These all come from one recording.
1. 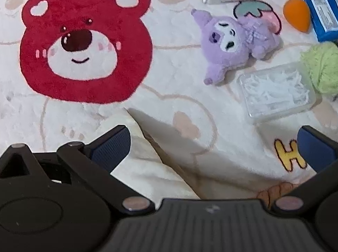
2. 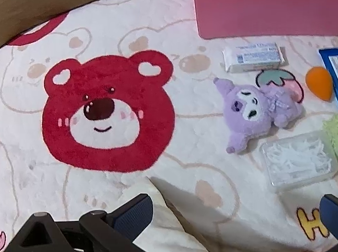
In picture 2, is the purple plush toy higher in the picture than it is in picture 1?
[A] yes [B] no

[B] no

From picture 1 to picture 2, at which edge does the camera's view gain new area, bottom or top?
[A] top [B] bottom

[A] top

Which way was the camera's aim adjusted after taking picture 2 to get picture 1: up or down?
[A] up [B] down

[B] down

